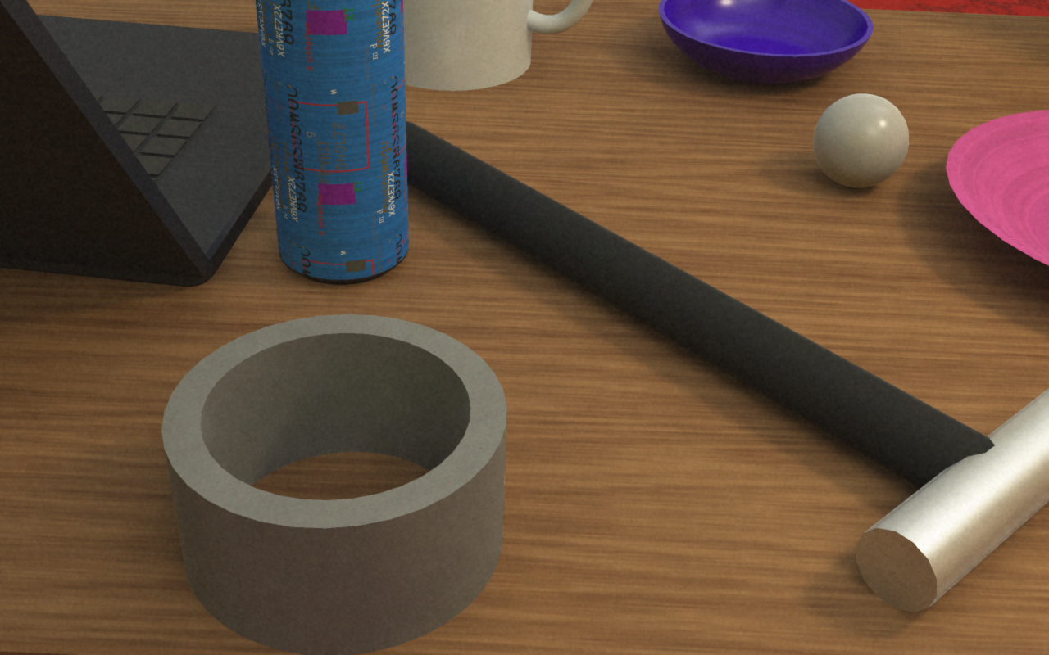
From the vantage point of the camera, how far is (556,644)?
1.136 feet

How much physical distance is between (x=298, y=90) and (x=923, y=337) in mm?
253

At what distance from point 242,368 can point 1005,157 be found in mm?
381

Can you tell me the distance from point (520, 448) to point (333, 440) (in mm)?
62

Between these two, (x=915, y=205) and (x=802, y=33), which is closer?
(x=915, y=205)

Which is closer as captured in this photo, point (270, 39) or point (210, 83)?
point (270, 39)

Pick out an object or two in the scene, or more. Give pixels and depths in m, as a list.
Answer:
- hammer [787,372]: 0.422 m

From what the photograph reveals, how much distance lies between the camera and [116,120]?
0.58 meters

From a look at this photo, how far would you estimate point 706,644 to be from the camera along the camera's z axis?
34.8 centimetres

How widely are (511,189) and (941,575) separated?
24.1 cm

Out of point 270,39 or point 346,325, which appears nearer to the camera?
point 346,325

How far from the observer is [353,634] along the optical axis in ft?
1.10

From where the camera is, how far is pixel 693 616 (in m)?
0.36

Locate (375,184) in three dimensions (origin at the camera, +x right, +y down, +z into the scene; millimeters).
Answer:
(-57, -54, 471)

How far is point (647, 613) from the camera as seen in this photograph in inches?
14.05

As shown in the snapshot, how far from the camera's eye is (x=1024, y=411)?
1.322 feet

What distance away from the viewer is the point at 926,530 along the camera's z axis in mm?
351

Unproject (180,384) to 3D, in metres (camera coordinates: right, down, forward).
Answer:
(-0.100, 0.017, 0.360)
